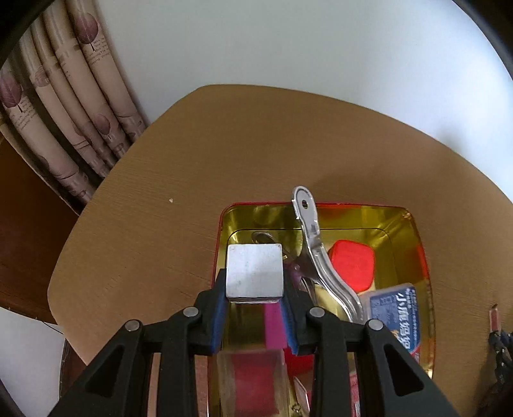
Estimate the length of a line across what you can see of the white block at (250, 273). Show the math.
Real size: about 3.0 cm
Edge pixels: (226, 273), (283, 273)
Size in pixels = 283 - 226 = 57 px
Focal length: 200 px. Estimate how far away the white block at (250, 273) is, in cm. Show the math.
Depth = focal length * real size / size in pixels = 200 * 3.0 / 57 = 10.5 cm
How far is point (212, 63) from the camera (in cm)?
36.5
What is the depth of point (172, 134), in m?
0.307
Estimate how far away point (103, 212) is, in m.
0.234
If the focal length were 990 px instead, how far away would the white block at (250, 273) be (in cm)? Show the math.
Depth = focal length * real size / size in pixels = 990 * 3.0 / 57 = 52.1 cm
